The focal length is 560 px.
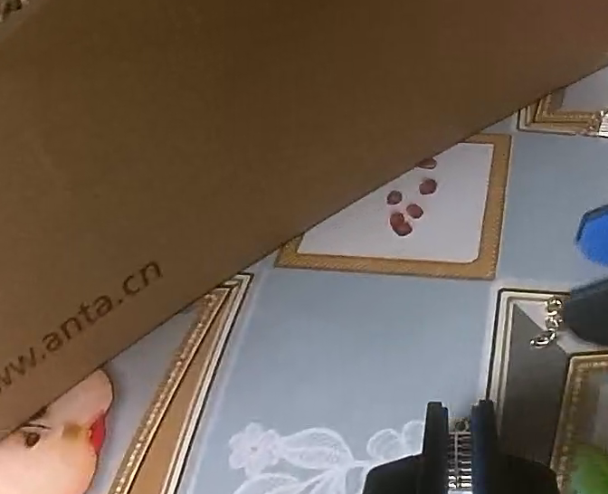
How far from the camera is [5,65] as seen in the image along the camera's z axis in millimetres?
100

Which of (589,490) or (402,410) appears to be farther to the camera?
(402,410)

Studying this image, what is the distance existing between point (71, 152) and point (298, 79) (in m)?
0.061

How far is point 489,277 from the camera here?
5.97 inches

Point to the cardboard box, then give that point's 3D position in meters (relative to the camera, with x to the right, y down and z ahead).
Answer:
[240,89], at (-0.017, -0.039, 0.136)

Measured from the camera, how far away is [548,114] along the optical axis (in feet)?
0.636

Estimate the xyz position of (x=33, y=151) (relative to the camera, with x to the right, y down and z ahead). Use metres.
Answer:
(-0.063, -0.022, 0.116)

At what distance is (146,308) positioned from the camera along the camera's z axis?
163 mm

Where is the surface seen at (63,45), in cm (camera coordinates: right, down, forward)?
(-5.3, -4.2, 10.5)

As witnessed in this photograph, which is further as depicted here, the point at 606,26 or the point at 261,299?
the point at 606,26

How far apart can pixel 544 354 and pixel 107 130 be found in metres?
0.122

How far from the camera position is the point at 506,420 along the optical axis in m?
0.122

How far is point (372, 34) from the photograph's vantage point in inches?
5.68

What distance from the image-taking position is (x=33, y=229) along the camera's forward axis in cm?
12.7

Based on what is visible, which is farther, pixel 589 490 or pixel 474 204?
pixel 474 204

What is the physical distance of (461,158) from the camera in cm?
18.7

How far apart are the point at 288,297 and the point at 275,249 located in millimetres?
20

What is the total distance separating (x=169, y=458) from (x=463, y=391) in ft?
0.264
